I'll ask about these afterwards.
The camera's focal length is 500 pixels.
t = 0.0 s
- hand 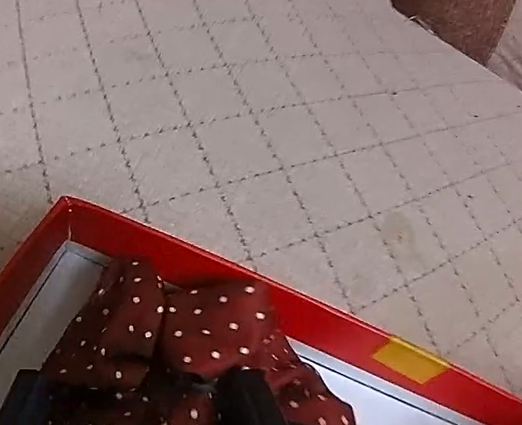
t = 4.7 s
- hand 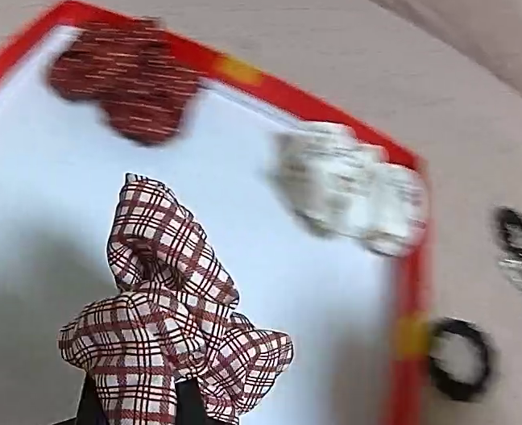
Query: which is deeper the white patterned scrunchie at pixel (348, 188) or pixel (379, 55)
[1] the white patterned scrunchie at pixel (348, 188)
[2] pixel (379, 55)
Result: 2
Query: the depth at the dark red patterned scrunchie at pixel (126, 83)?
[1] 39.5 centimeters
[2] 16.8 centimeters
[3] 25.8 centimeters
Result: 3
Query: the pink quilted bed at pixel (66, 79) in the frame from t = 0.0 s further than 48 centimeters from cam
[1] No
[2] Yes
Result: 1
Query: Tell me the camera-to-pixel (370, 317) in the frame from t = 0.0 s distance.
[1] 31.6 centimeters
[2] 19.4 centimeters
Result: 2
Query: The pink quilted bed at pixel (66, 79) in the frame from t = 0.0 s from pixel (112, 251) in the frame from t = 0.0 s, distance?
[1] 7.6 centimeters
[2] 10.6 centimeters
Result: 2
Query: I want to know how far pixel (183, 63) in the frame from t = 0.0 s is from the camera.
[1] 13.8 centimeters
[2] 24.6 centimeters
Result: 2
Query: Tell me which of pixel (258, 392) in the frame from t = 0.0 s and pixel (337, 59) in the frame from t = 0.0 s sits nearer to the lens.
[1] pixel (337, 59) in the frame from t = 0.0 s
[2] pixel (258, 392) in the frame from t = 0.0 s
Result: 2
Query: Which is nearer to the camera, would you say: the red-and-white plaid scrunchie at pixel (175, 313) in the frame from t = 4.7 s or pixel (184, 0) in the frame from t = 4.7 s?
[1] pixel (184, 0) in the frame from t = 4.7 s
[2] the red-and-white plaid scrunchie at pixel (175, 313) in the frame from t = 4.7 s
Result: 2
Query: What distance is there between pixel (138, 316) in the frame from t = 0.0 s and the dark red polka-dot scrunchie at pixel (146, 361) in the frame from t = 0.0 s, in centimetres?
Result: 1.2 centimeters.
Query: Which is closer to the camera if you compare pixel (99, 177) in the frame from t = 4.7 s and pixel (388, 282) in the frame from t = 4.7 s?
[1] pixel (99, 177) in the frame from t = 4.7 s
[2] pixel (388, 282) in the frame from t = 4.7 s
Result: 1
